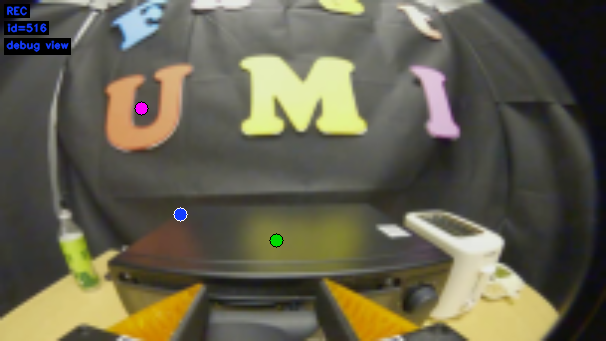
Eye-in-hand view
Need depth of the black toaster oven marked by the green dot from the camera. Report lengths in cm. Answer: About 20.6 cm.
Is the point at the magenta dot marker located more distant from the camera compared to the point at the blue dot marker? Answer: Yes.
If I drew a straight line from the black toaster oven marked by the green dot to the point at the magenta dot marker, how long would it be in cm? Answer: About 59.5 cm.
